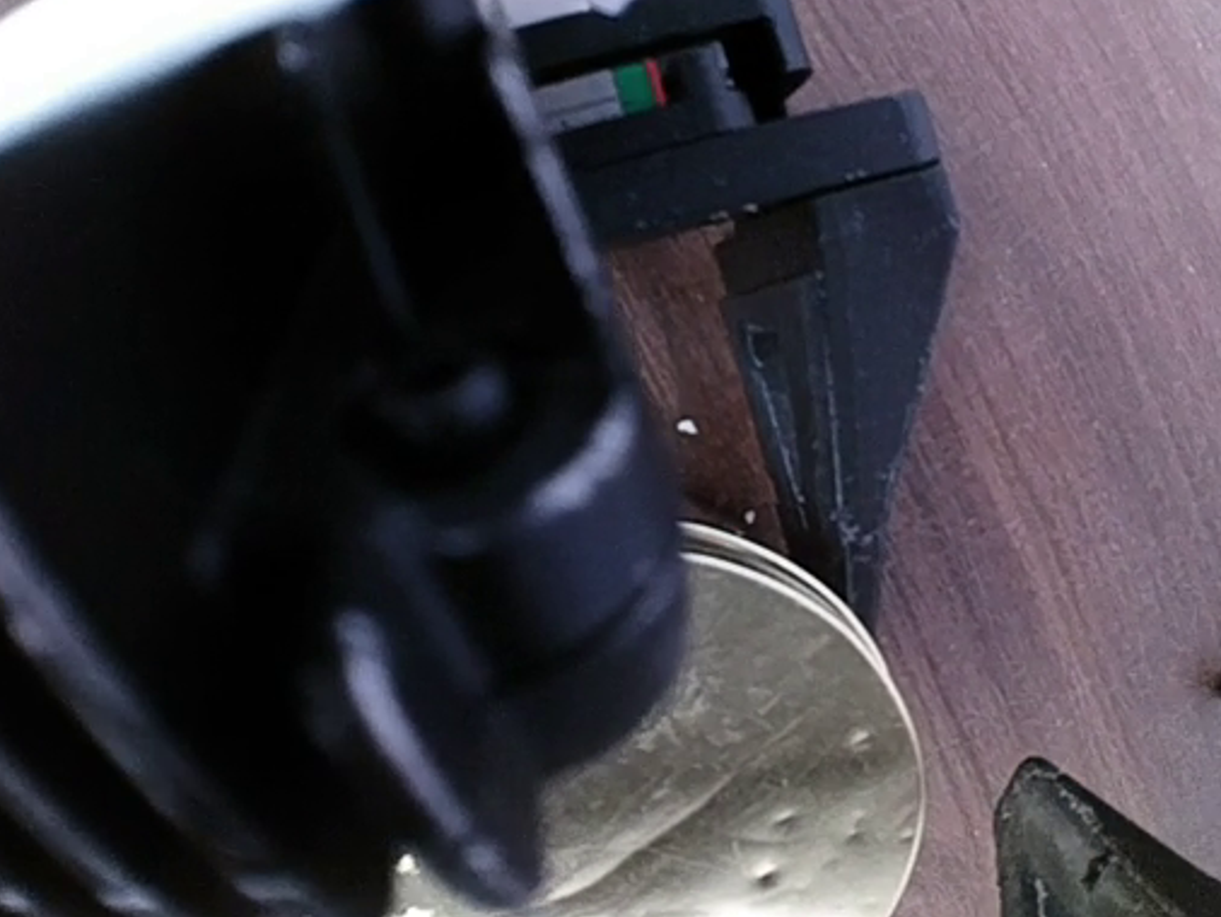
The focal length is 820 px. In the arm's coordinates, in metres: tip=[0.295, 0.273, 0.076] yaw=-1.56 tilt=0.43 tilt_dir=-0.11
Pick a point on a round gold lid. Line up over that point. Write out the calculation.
Round gold lid: at (744, 836)
Spot straight below the gripper: (646, 814)
Offset right in the image ≈ 0.013 m
Offset up in the image ≈ -0.004 m
Image right, in the arm's axes = (cos(yaw), sin(yaw)) = (cos(-1.56), sin(-1.56)) = (0.011, -1.000)
Image up, in the arm's axes = (-sin(yaw), cos(yaw)) = (1.000, 0.011)
Move = offset right * image right + offset up * image up = 0.013 * (0.011, -1.000) + (-0.004) * (1.000, 0.011) = (-0.004, -0.013) m
Target = tip + move = (0.295, 0.273) + (-0.004, -0.013) = (0.291, 0.260) m
Distance to move = sqrt((-0.004)^2 + (-0.013)^2) = 0.014 m
Lined up to begin with (within 0.02 m)? 0.014 < 0.02, so yes
